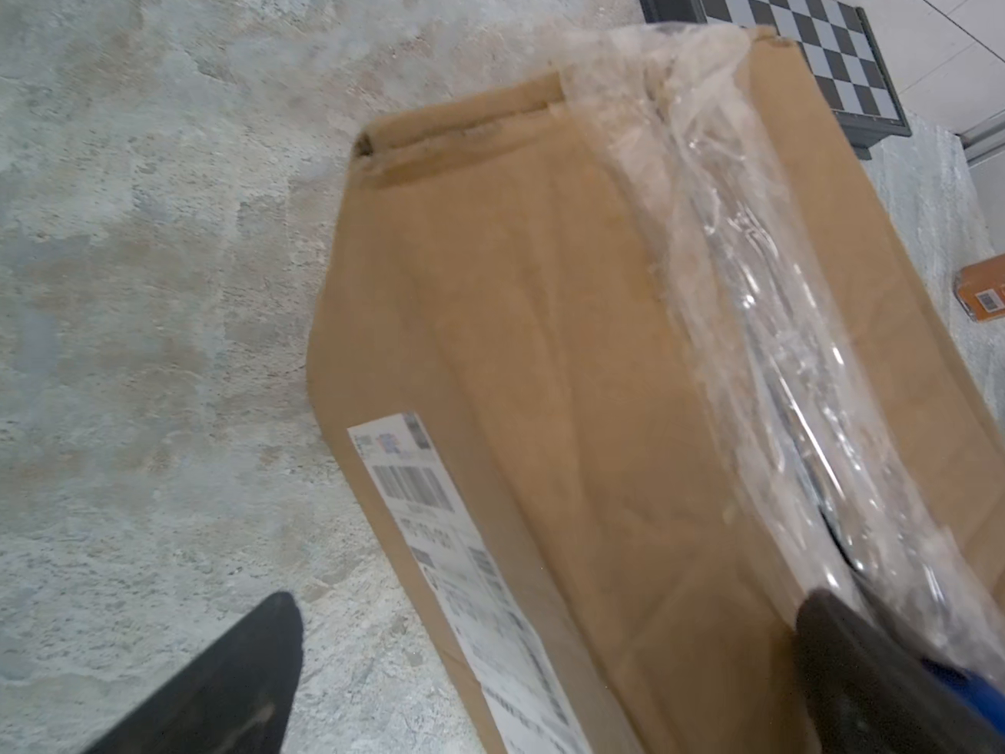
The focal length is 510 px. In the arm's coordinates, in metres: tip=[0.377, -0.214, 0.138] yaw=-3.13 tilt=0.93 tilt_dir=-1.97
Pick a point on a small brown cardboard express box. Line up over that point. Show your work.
Small brown cardboard express box: pixel (595, 576)
Spot straight below the gripper: (542, 621)
Error right in the picture ≈ -0.002 m
Error up in the picture ≈ 0.008 m
Picture right, in the arm's axes = (cos(yaw), sin(yaw)) = (cos(-3.13), sin(-3.13)) = (-1.000, -0.012)
Picture up, in the arm's axes = (-sin(yaw), cos(yaw)) = (0.012, -1.000)
Move = error right × picture right + error up × picture up = -0.002 × (-1.000, -0.012) + 0.008 × (0.012, -1.000) = (0.002, -0.008) m
Goal = tip + move = (0.377, -0.214) + (0.002, -0.008) = (0.379, -0.222) m
Length of the move = √(0.002² + (-0.008)²) = 0.008 m
Already lined up (within 0.02 m)? 0.008 < 0.02, so yes
